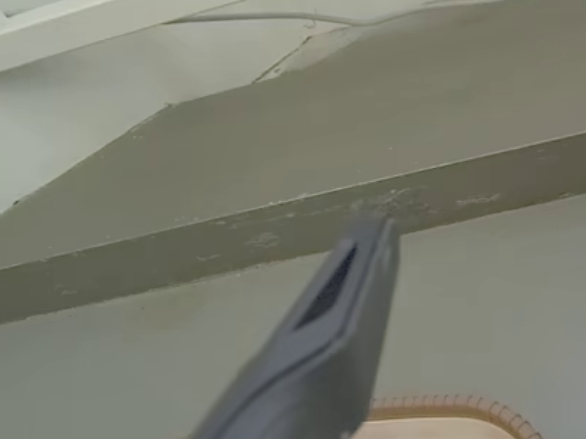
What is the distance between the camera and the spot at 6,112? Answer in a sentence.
It's roughly 35.4 inches from the lens.
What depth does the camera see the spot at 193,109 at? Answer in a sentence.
It's 37.0 inches away.
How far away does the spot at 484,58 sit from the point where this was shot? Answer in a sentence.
It's about 28.8 inches away.
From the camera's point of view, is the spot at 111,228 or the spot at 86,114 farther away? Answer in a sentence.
The spot at 86,114 is the more distant one.
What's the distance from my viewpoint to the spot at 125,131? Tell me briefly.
38.0 inches or so.
